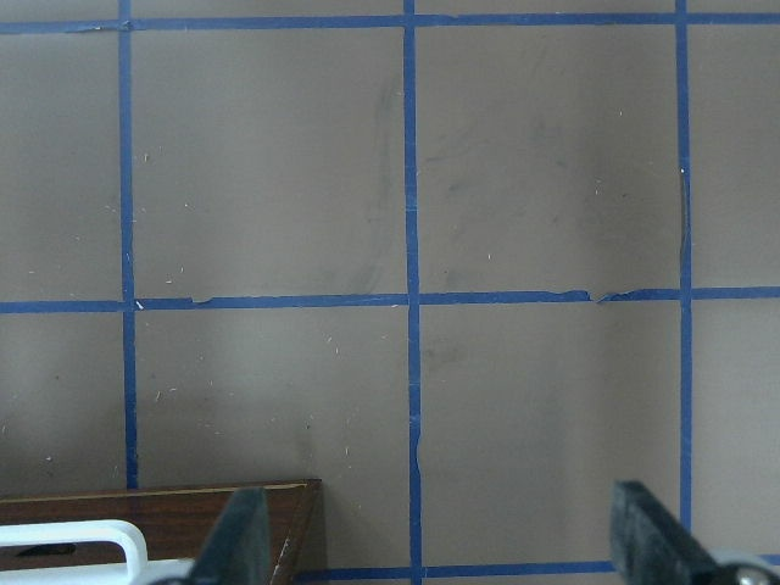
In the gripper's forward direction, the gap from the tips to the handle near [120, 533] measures 0.183 m.
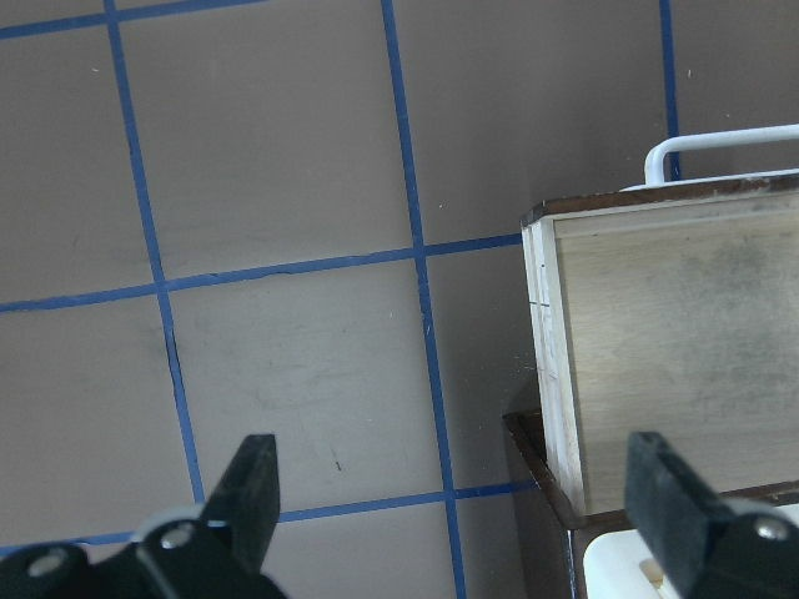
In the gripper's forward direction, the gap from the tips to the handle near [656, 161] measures 0.249 m.
